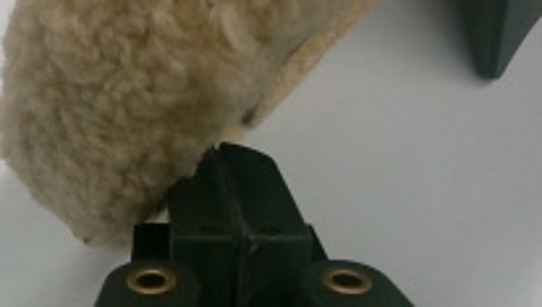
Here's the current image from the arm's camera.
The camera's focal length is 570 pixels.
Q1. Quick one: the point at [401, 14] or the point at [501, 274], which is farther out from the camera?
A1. point at [401, 14]

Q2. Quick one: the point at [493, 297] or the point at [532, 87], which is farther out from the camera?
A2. point at [532, 87]

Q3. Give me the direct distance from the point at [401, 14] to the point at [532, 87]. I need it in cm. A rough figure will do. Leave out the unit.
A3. 5

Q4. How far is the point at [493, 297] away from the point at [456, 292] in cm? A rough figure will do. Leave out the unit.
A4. 1

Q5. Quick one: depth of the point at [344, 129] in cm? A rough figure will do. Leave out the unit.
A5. 18

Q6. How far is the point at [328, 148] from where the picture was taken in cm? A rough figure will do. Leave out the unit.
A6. 18

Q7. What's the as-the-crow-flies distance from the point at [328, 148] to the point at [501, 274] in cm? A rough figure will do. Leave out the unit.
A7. 6

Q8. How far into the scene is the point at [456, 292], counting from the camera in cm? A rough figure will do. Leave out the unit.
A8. 16

